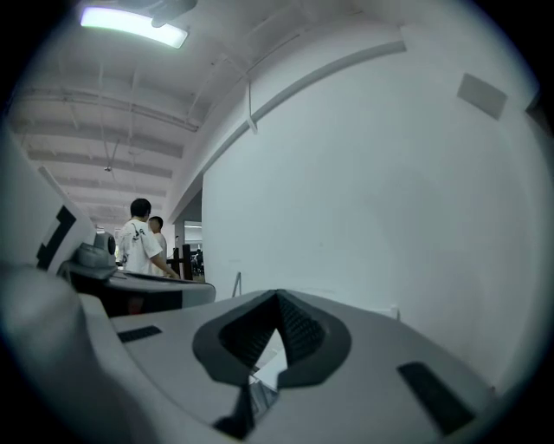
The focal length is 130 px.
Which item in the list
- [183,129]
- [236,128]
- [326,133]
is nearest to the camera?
[326,133]

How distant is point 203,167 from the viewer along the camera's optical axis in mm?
1425

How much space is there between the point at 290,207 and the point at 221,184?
865mm

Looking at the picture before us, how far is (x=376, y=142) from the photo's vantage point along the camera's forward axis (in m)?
0.41

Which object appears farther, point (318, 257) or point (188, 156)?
point (188, 156)

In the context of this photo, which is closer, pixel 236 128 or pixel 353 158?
pixel 353 158

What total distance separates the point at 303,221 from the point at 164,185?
558.8 cm

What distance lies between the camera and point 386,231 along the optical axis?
1.285ft

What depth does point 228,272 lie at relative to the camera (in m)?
1.01

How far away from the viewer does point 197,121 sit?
5.890 ft

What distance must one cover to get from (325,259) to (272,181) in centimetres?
51.9

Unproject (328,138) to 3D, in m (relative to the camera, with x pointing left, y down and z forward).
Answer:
(-0.244, -0.412, 0.545)

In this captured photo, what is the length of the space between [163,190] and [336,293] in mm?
6283

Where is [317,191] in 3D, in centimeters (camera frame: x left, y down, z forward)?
(-17.9, -14.8, 57.6)

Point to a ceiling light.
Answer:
[133,23]

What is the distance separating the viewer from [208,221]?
52.26 inches

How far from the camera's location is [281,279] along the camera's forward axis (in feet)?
2.20

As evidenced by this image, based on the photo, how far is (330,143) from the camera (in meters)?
0.54
